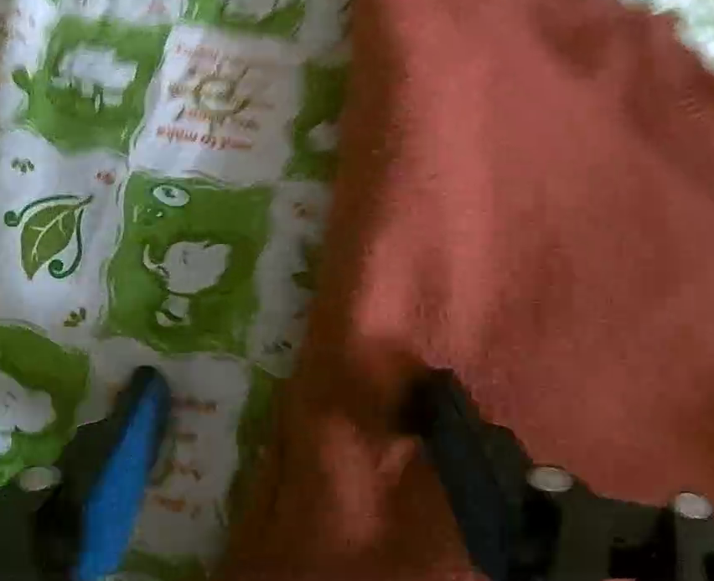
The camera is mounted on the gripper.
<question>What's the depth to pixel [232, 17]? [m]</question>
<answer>Approx. 0.146 m</answer>
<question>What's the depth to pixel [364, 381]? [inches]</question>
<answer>Approx. 4.6 in</answer>
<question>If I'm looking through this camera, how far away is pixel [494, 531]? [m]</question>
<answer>Approx. 0.078 m</answer>
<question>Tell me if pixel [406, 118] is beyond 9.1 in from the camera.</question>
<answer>No</answer>
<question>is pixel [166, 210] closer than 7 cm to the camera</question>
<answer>No</answer>
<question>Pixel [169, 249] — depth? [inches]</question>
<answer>Approx. 4.9 in</answer>
